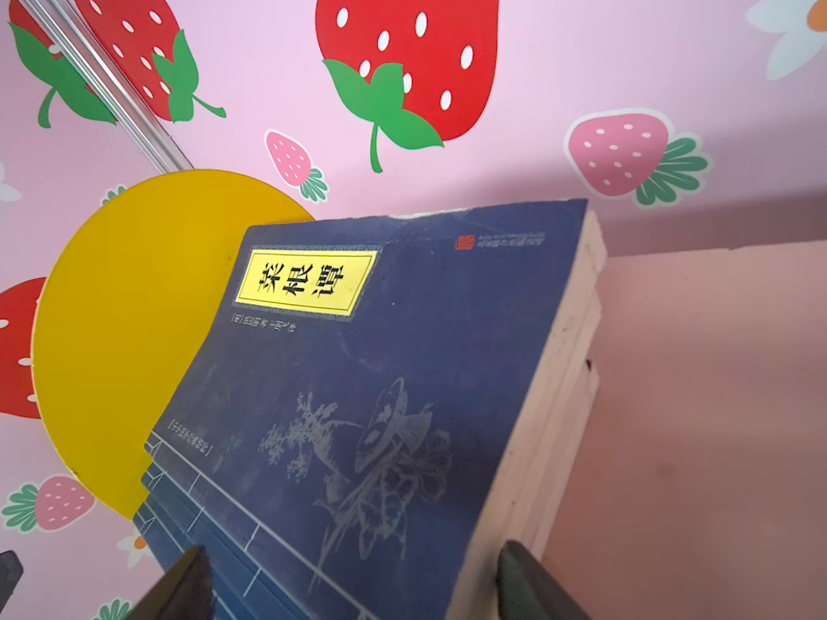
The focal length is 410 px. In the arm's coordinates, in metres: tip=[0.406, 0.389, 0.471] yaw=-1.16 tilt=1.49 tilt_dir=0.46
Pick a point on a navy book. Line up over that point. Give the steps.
Navy book: pixel (326, 442)
Going straight down, the gripper lands at: (376, 596)
Offset right in the image ≈ -0.010 m
Offset up in the image ≈ 0.045 m
Image right, in the arm's axes = (cos(yaw), sin(yaw)) = (cos(-1.16), sin(-1.16)) = (0.399, -0.917)
Image up, in the arm's axes = (-sin(yaw), cos(yaw)) = (0.917, 0.399)
Move = offset right × image right + offset up × image up = -0.010 × (0.399, -0.917) + 0.045 × (0.917, 0.399) = (0.037, 0.027) m
Target = tip + move = (0.406, 0.389) + (0.037, 0.027) = (0.443, 0.416) m
Distance to move = √(0.037² + 0.027²) = 0.046 m
Lined up to begin with (within 0.02 m)? 0.046 ≥ 0.02, so no
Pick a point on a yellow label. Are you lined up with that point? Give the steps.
Yellow label: pixel (310, 281)
Going straight down, the gripper lands at: (376, 596)
Offset right in the image ≈ -0.007 m
Offset up in the image ≈ 0.114 m
Image right, in the arm's axes = (cos(yaw), sin(yaw)) = (cos(-1.16), sin(-1.16)) = (0.399, -0.917)
Image up, in the arm's axes = (-sin(yaw), cos(yaw)) = (0.917, 0.399)
Move = offset right × image right + offset up × image up = -0.007 × (0.399, -0.917) + 0.114 × (0.917, 0.399) = (0.102, 0.052) m
Target = tip + move = (0.406, 0.389) + (0.102, 0.052) = (0.508, 0.441) m
Distance to move = √(0.102² + 0.052²) = 0.114 m
Lined up (within 0.02 m)? 0.114 ≥ 0.02, so no
